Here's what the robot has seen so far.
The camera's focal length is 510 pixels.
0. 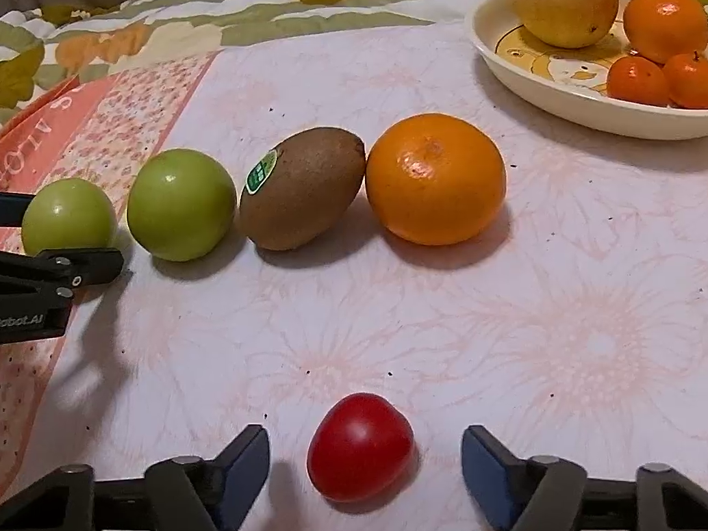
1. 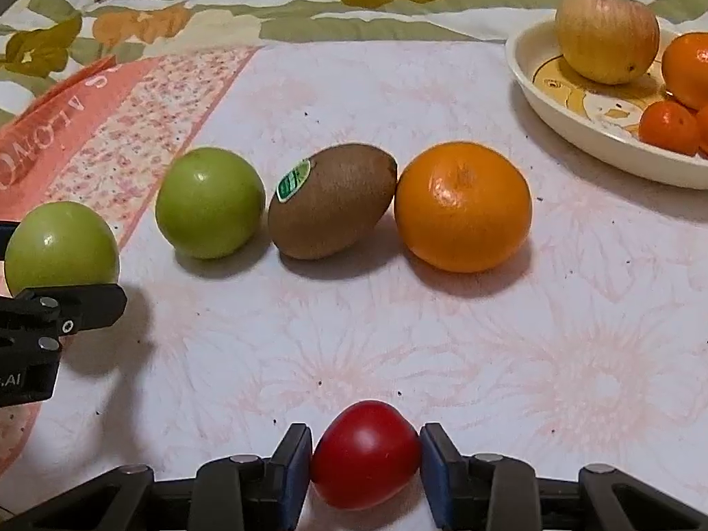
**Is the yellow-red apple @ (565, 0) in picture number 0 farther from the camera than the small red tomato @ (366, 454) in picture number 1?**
Yes

